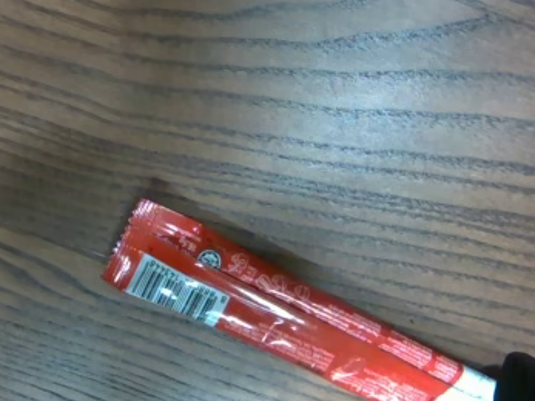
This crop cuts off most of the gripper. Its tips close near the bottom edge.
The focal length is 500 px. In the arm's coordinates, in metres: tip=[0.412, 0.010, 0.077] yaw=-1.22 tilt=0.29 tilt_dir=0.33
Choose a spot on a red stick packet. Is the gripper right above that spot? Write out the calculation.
Red stick packet: at (154, 272)
Going straight down, the gripper lands at: (216, 269)
Error right in the image ~ -0.021 m
Error up in the image ~ -0.001 m
Image right, in the arm's axes = (cos(yaw), sin(yaw)) = (cos(-1.22), sin(-1.22)) = (0.344, -0.939)
Image up, in the arm's axes = (-sin(yaw), cos(yaw)) = (0.939, 0.344)
Move = error right * image right + error up * image up = -0.021 * (0.344, -0.939) + (-0.001) * (0.939, 0.344) = (-0.008, 0.019) m
New position = tip + move = (0.412, 0.010) + (-0.008, 0.019) = (0.404, 0.029) m
Length of the move = sqrt((-0.008)**2 + 0.019**2) = 0.021 m
Lined up (within 0.02 m)? 0.021 >= 0.02, so no
